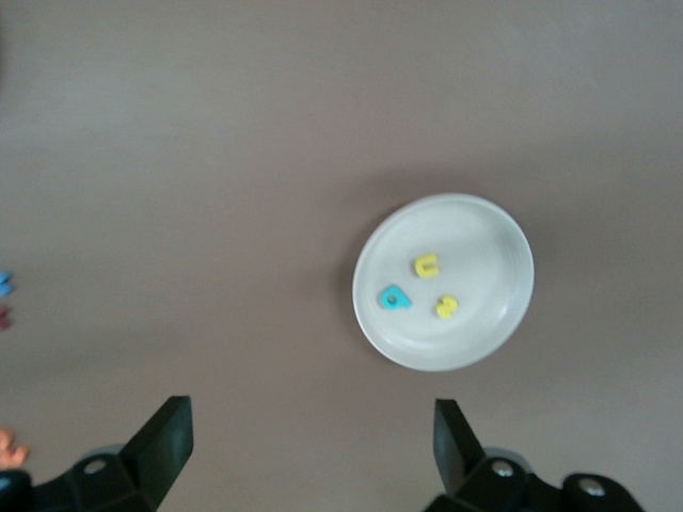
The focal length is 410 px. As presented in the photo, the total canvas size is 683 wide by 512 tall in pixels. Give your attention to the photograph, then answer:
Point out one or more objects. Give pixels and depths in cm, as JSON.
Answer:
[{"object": "beige plate", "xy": [502, 321], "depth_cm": 47.0}]

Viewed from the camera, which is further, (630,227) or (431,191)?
(630,227)

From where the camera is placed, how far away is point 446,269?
0.457 metres

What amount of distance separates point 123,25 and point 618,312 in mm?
612

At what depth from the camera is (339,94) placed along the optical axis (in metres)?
0.401

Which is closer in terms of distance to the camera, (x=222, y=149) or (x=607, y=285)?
(x=222, y=149)

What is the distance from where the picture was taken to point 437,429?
5.62 inches

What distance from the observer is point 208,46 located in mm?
381

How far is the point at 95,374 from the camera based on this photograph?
46.7 centimetres

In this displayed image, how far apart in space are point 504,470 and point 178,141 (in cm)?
39.8

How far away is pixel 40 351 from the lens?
17.85 inches

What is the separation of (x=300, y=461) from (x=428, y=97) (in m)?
0.456

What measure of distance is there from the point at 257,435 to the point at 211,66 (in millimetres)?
418

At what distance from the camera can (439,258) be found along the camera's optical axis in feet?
1.485

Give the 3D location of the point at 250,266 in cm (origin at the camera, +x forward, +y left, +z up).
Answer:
(44.4, 10.1, -0.9)

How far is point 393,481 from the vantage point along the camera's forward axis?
543 millimetres

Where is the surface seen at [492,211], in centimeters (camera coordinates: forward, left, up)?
(42.2, -15.2, 4.7)

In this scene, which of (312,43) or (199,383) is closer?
(312,43)
